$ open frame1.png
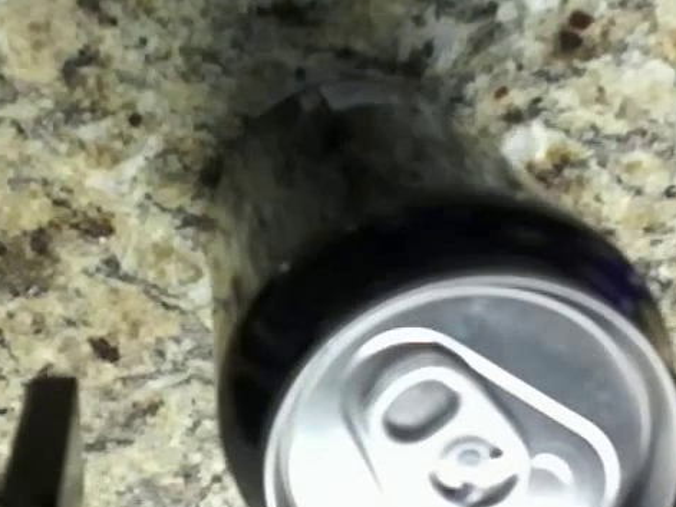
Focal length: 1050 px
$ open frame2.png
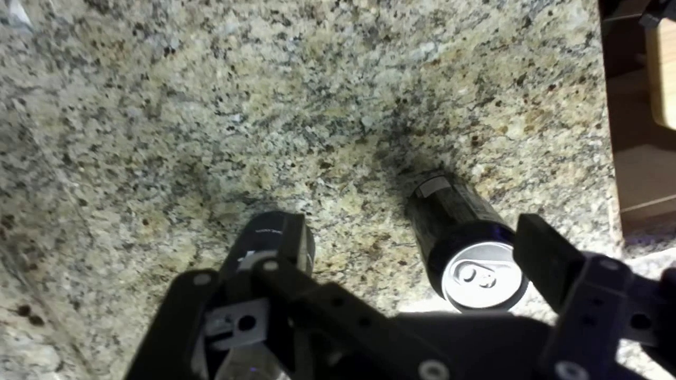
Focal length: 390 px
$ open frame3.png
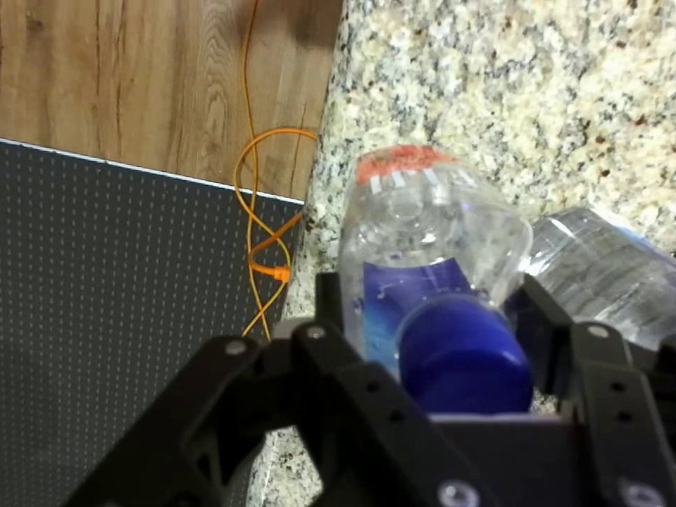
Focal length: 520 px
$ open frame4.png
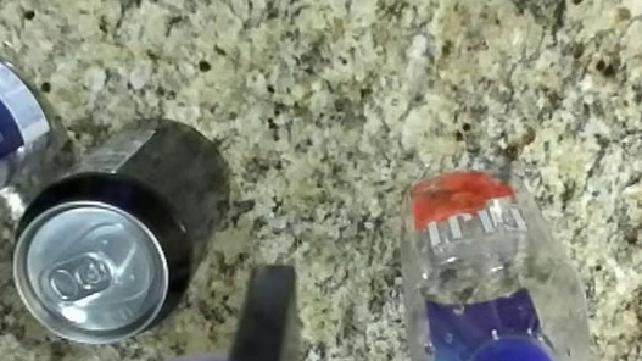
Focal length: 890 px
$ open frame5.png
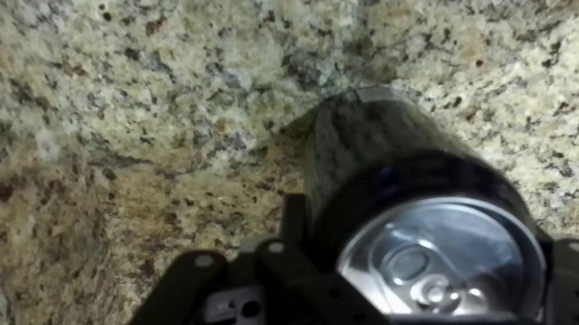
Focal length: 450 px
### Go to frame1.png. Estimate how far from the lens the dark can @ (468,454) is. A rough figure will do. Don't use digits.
five inches

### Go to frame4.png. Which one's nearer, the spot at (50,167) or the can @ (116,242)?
the can @ (116,242)

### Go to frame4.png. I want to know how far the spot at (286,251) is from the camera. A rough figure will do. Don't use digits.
seventeen inches

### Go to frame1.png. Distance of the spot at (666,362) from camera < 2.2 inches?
no

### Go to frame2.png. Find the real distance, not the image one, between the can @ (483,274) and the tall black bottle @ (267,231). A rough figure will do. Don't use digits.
seven inches

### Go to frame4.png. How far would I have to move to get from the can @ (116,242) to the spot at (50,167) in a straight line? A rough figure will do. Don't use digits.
five inches

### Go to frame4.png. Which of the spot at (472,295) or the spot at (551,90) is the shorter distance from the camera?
the spot at (472,295)

